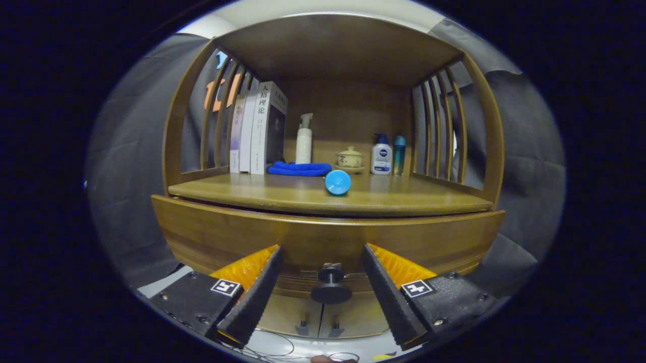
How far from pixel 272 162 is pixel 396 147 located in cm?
36.5

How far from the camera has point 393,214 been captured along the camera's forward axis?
154 millimetres

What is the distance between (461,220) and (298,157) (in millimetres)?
416

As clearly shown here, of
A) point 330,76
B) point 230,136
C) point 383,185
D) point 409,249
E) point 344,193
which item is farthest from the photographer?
point 330,76

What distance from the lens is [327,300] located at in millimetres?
97

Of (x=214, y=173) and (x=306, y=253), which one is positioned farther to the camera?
(x=214, y=173)

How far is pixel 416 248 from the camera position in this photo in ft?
0.47

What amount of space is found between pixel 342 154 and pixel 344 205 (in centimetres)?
28.1

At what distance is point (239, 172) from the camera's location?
35.4 cm

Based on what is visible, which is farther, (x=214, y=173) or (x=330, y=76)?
(x=330, y=76)

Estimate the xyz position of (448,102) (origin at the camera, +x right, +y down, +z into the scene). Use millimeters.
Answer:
(285, -222, 246)

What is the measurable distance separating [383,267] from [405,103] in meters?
0.56

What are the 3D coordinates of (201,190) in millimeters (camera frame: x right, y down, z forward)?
(-169, 10, 168)

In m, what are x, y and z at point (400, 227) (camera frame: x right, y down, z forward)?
(0.069, 0.047, 0.138)

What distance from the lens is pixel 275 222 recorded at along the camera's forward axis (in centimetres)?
13.8

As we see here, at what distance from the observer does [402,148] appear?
0.45 metres

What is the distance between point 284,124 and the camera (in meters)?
0.46

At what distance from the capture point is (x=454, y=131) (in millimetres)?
263

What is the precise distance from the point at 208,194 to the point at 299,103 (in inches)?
17.08

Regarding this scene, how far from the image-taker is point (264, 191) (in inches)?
7.67

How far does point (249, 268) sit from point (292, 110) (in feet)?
1.66

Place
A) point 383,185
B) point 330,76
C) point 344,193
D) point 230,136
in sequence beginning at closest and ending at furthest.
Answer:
point 344,193 → point 383,185 → point 230,136 → point 330,76

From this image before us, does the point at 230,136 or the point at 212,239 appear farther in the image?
the point at 230,136
